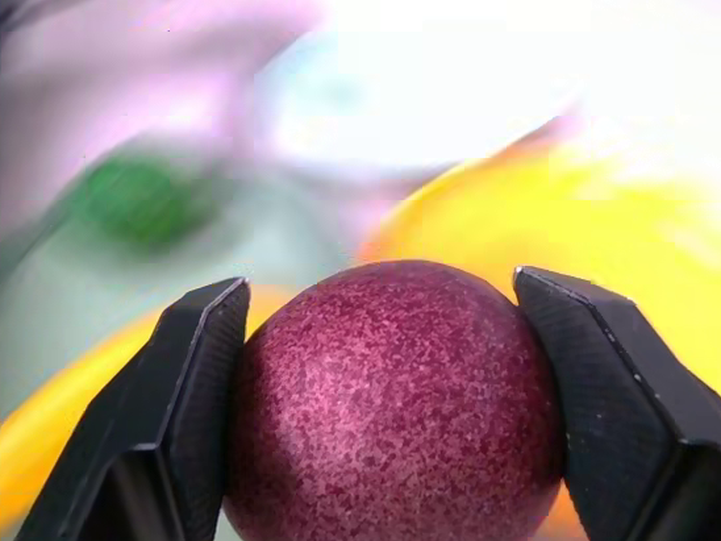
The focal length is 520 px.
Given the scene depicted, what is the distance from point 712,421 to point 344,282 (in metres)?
0.054

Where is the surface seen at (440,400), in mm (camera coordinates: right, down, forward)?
(11, 18, 74)

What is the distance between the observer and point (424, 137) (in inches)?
13.17

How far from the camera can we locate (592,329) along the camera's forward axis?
73 mm

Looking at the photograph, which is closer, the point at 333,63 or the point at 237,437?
the point at 237,437

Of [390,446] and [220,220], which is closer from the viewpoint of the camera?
[390,446]

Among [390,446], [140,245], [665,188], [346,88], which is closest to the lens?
[390,446]

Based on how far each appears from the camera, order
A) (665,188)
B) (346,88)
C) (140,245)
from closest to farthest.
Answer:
(140,245) < (665,188) < (346,88)

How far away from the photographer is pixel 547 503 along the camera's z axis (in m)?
0.082

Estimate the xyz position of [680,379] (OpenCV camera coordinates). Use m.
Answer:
(0.039, 0.013, 0.065)

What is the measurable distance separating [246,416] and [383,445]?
0.071 feet

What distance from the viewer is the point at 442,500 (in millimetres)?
71

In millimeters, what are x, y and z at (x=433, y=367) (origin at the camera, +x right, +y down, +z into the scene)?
(10, 14, 76)

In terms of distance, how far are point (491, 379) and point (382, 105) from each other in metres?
0.316

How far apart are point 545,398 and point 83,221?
0.223m

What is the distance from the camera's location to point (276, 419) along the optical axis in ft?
0.247

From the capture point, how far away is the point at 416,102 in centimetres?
36.6

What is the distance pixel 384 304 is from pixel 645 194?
247 millimetres

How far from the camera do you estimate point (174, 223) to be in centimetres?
26.0

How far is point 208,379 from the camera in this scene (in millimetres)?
72

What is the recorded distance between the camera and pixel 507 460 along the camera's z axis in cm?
7.4

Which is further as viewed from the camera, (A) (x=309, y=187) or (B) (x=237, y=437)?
(A) (x=309, y=187)

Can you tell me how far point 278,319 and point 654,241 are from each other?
24.4 centimetres
